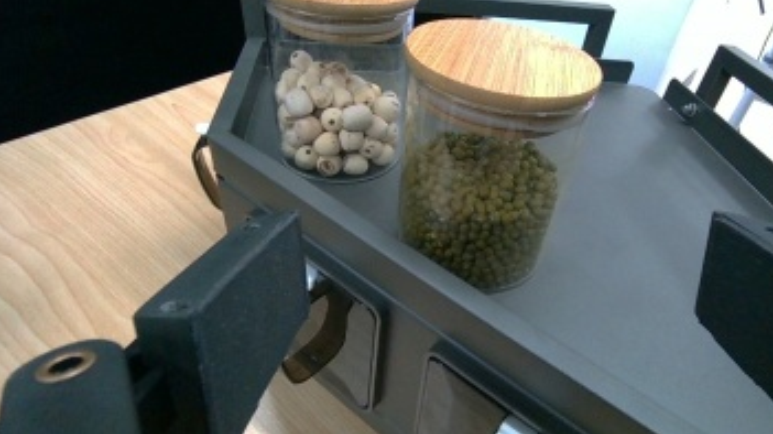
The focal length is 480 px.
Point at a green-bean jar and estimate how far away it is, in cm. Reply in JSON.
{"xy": [503, 82], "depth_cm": 14.1}
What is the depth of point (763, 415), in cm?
16.5
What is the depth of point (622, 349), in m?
0.179
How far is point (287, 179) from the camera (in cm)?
19.8
